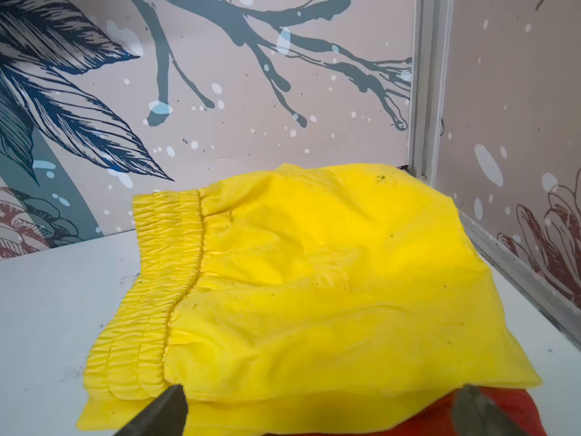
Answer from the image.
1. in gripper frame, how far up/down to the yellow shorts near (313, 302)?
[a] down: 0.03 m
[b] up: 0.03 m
[a] down: 0.03 m
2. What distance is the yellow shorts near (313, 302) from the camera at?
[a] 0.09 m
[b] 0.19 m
[b] 0.19 m
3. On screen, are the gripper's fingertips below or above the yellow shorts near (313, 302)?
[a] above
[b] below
[b] below
